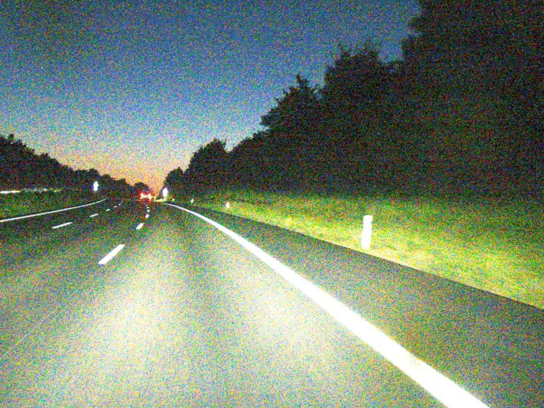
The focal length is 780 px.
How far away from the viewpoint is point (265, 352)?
305 inches

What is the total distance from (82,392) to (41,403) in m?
0.40

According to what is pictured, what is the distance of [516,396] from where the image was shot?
6287 mm

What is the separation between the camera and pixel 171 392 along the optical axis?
6.06m

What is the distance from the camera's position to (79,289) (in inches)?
494

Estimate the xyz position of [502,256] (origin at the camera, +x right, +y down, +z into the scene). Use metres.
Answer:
(5.11, 1.11, 17.87)

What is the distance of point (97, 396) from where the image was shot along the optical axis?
19.3 feet

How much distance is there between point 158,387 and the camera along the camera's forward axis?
6.22 metres

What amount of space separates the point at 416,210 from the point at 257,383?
79.6 ft

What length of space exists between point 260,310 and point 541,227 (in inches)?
467

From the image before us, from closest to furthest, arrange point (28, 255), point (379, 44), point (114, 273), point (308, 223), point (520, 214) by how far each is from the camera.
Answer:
point (114, 273)
point (28, 255)
point (520, 214)
point (308, 223)
point (379, 44)

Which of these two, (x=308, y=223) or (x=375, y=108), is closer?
(x=308, y=223)

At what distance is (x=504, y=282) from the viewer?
14.3 meters

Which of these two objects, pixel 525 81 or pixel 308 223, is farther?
pixel 308 223

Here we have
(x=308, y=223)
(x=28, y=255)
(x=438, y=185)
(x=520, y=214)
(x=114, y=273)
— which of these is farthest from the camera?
(x=308, y=223)

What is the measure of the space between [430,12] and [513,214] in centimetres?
1210

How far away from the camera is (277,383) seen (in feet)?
21.4

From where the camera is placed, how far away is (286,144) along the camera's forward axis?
2921 inches

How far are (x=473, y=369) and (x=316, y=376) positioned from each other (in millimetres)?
1430

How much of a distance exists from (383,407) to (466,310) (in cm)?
530

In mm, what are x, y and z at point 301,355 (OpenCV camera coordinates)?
(278, 1399, 7653)

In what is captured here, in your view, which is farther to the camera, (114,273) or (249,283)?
(114,273)

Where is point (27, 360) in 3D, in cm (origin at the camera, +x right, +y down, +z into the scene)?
(-227, 138, 712)
